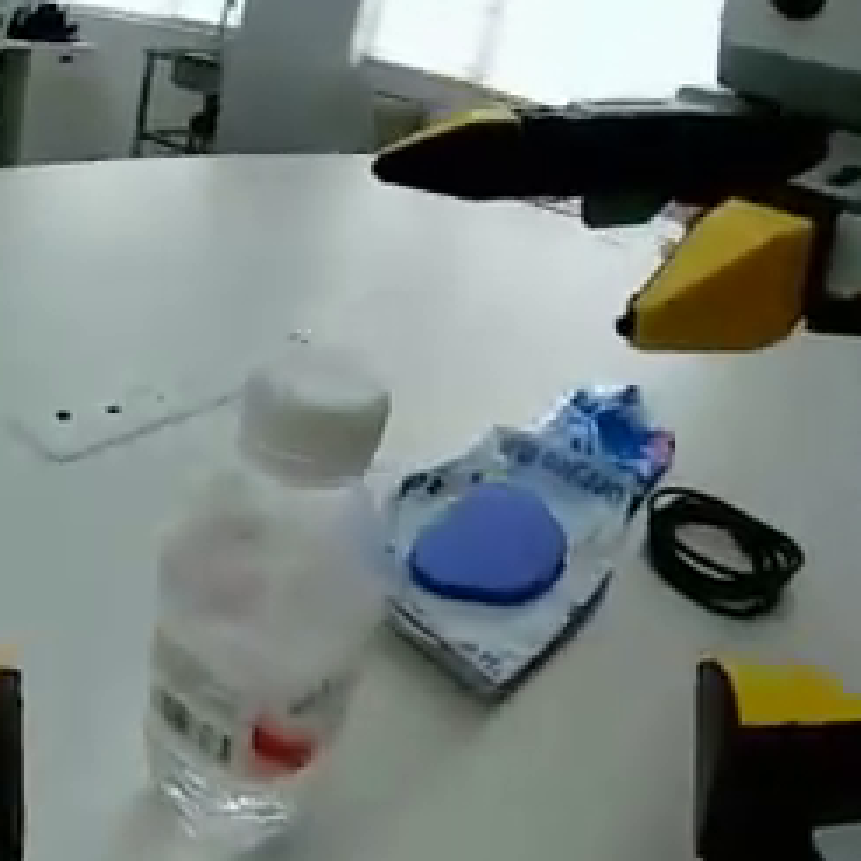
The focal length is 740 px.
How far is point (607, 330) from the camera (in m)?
0.830
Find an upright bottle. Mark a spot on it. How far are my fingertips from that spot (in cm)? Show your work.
Where the fingertips would meet: pixel (344, 635), depth ~ 12.4 cm
Upright bottle: pixel (264, 610), depth ~ 16.0 cm
Ahead = object depth - fingertip depth = 16.0 - 12.4 = 3.6 cm
Right of the fingertips ~ -1.9 cm
Down from the fingertips ~ 0.9 cm
Total distance = sqrt(ahead**2 + right**2 + down**2) = sqrt(3.6**2 + (-1.9)**2 + 0.9**2) = 4.2 cm
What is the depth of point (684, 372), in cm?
75.3
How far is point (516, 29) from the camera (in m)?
2.546
